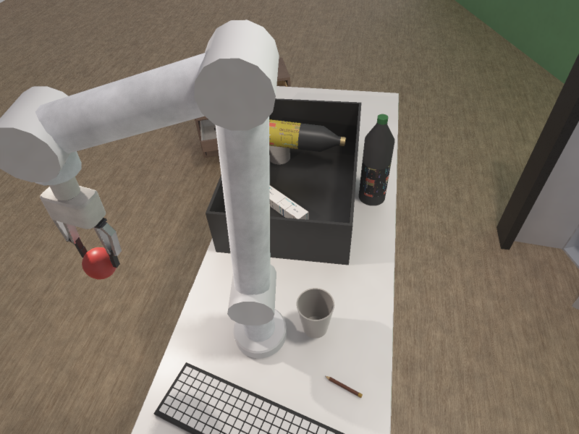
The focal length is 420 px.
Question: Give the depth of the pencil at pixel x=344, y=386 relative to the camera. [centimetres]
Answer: The distance from the camera to the pencil at pixel x=344, y=386 comes out to 96 centimetres.

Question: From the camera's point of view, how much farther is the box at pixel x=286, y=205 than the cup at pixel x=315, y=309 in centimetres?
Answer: The depth gap between the cup at pixel x=315, y=309 and the farther box at pixel x=286, y=205 is 25 centimetres.

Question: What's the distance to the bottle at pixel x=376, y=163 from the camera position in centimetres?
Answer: The picture puts the bottle at pixel x=376, y=163 at a depth of 124 centimetres.

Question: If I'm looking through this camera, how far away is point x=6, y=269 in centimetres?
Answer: The camera sees point x=6, y=269 at a depth of 231 centimetres.

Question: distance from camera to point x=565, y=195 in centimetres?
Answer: The picture puts point x=565, y=195 at a depth of 200 centimetres.

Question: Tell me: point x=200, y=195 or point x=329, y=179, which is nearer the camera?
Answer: For point x=200, y=195 versus point x=329, y=179, closer to the camera is point x=329, y=179.

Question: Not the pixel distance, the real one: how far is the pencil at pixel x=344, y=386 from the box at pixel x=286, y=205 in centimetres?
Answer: The Euclidean distance from the pencil at pixel x=344, y=386 to the box at pixel x=286, y=205 measures 58 centimetres.

